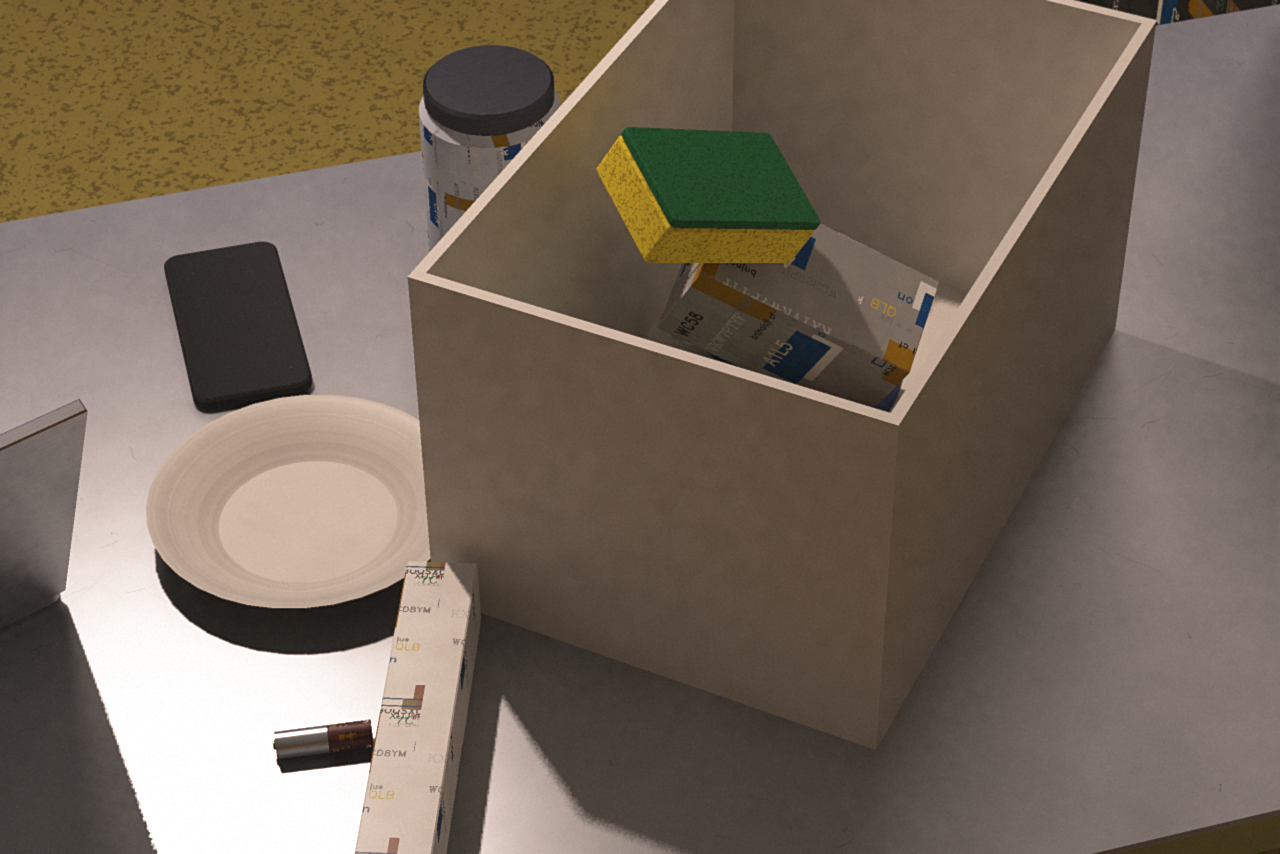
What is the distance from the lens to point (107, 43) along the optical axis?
309.9 cm

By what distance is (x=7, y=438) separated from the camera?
131.3 cm

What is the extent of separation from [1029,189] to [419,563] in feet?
1.45

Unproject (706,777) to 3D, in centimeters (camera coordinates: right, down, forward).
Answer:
(3.4, 17.8, 139.8)

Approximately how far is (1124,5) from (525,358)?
1.69 m

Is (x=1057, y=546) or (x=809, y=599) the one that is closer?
(x=809, y=599)

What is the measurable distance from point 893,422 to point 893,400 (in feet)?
1.12

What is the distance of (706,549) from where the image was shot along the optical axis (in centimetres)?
137.8

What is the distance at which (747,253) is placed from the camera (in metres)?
1.45

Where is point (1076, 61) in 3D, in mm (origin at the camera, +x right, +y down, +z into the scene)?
(247, -207, 1557)

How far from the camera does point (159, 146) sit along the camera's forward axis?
294.6 cm

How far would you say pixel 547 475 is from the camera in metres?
1.40

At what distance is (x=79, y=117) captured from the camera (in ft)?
9.81

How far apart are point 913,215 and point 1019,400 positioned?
0.23 metres

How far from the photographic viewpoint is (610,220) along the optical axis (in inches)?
61.42

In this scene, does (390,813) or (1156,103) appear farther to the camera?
(1156,103)

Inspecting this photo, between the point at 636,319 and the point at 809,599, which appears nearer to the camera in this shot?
the point at 809,599
